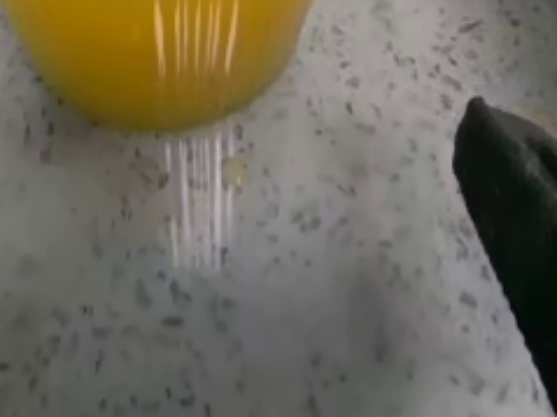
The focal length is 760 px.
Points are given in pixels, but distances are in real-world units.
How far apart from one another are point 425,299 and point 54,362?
80mm

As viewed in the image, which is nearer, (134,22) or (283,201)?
(134,22)

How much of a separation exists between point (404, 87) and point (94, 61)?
0.261 ft

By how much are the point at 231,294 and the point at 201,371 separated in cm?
1.8

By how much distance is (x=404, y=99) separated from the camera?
18.8 centimetres

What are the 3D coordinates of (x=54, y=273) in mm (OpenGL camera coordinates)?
(-50, -15, -164)

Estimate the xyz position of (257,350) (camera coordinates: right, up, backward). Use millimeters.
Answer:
(-5, -30, -164)

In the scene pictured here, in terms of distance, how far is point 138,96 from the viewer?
15.6 centimetres

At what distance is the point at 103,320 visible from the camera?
16.2 centimetres

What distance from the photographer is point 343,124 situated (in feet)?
0.603

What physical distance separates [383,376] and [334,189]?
42 millimetres

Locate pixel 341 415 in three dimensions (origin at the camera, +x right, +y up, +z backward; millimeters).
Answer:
(12, -42, -162)

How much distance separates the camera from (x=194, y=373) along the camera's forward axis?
0.161m

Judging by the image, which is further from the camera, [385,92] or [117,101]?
[385,92]

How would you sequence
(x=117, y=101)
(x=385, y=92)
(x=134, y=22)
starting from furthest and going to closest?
1. (x=385, y=92)
2. (x=117, y=101)
3. (x=134, y=22)

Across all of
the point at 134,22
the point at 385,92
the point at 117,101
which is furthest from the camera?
the point at 385,92

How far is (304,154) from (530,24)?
67mm

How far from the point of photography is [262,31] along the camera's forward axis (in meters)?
0.148

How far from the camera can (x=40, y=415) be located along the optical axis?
0.504 ft

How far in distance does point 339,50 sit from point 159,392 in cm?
9.3

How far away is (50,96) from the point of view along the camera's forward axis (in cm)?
17.8

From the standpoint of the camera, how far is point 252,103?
0.183 meters

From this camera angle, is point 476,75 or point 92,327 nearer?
point 92,327
